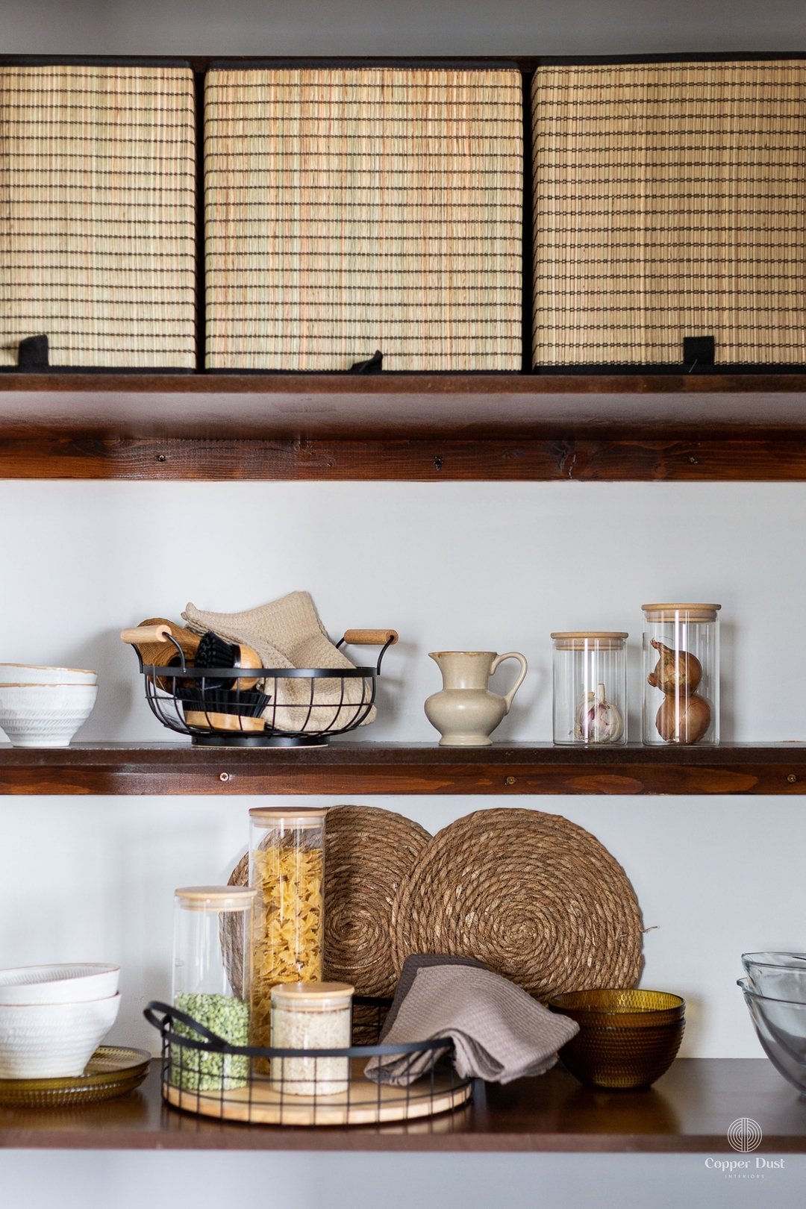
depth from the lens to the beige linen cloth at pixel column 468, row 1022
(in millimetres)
1772 mm
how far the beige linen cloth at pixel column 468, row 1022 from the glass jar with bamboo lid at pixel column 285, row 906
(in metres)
0.236 m
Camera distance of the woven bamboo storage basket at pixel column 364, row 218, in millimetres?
1805 mm
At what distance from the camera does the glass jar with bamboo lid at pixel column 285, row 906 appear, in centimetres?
185.3 cm
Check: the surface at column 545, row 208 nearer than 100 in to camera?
yep
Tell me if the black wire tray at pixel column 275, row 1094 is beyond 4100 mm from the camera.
nope
